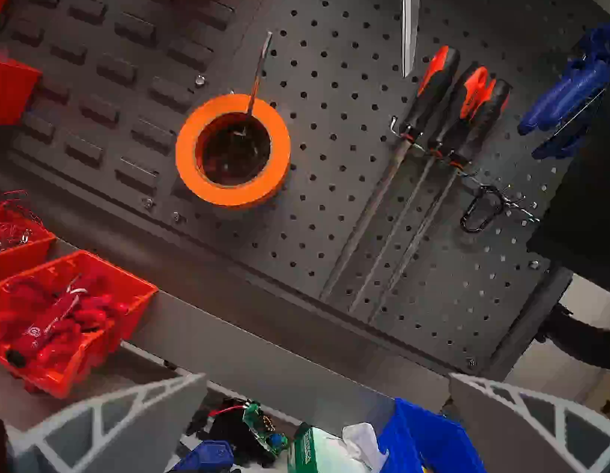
What's the depth of the pegboard at <349, 163> in this frame, in inches? Leave out the unit.
16.6
What's farther from the viewpoint: the spot at <598, 23> or the spot at <571, 463>?
spot at <598, 23>
Is the spot at <95, 306> farther from the camera than the spot at <429, 337>? (Y/N)
N
